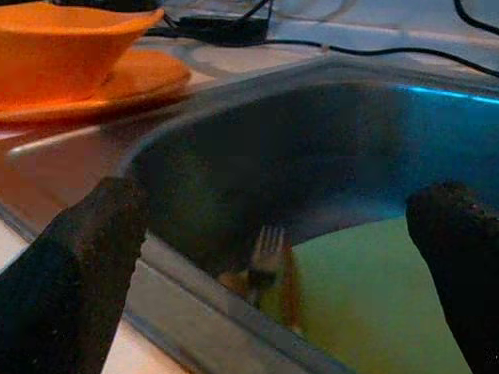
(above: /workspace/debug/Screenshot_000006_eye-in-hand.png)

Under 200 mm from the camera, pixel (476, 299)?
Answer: Yes
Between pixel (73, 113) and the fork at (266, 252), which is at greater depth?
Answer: The fork at (266, 252)
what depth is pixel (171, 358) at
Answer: 108 mm
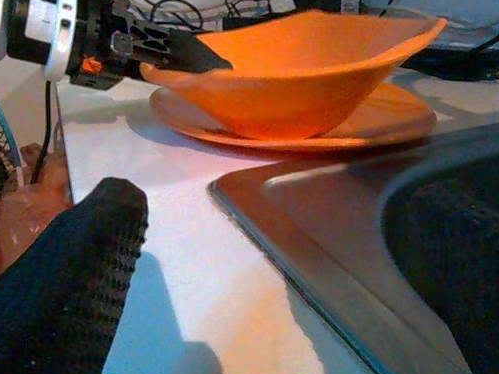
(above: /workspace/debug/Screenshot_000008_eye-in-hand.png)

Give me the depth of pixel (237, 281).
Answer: 152 mm
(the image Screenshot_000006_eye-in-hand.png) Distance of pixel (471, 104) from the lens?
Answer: 385 mm
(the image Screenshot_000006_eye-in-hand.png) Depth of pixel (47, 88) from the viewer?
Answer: 253 mm
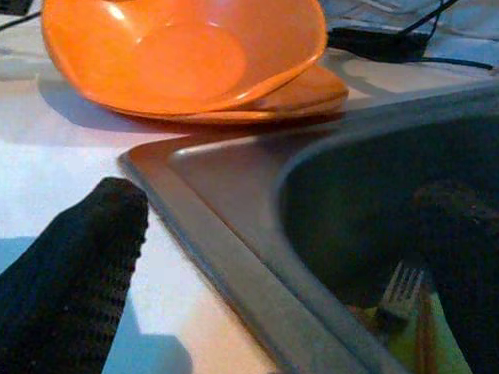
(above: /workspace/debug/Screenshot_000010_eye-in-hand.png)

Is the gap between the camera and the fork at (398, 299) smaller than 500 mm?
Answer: Yes
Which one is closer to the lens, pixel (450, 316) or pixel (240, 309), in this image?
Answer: Pixel (450, 316)
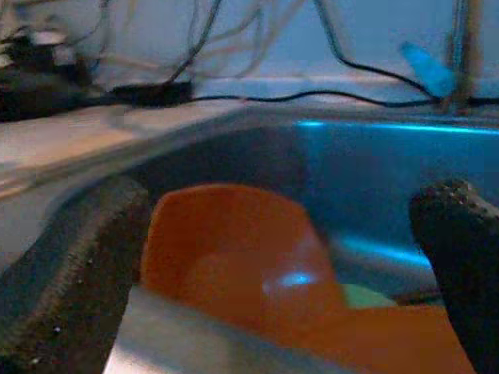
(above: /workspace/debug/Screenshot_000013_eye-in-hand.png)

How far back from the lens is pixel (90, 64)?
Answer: 764 mm
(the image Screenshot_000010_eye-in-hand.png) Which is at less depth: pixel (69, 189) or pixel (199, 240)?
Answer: Pixel (199, 240)
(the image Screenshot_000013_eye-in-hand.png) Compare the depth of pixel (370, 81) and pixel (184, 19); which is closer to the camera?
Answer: Pixel (370, 81)
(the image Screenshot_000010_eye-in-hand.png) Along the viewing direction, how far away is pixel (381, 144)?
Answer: 272 mm
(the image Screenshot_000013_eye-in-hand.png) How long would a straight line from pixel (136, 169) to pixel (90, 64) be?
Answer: 521 mm
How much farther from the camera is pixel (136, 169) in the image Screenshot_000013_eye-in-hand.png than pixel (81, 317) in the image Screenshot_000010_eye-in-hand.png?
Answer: 270 mm
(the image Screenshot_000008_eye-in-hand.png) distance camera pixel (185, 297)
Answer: 148 mm
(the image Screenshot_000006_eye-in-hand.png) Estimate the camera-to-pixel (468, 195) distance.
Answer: 88 mm
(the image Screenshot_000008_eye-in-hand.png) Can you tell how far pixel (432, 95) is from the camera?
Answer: 419 mm
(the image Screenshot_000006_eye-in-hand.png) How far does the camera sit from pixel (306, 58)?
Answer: 482 mm
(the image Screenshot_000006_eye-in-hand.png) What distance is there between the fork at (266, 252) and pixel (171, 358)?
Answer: 273 mm
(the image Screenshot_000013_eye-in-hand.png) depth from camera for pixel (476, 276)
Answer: 78 mm
